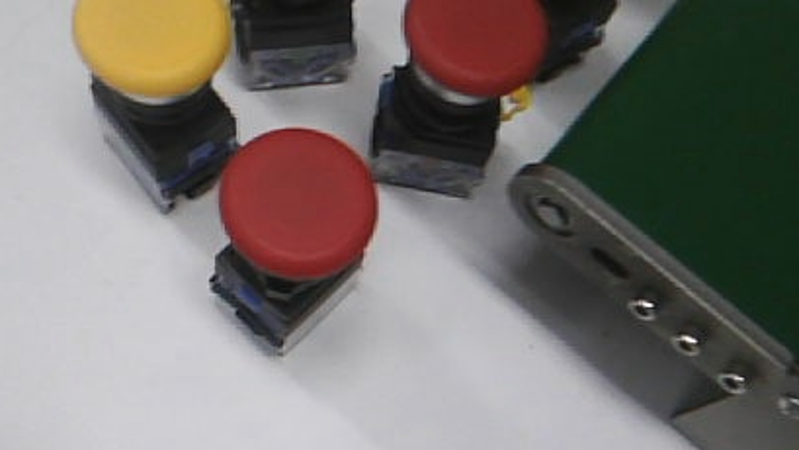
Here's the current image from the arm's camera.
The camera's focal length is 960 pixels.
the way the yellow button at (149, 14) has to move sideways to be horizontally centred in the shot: right.
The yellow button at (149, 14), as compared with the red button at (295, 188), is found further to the left in the image.
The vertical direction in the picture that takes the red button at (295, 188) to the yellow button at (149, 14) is up.
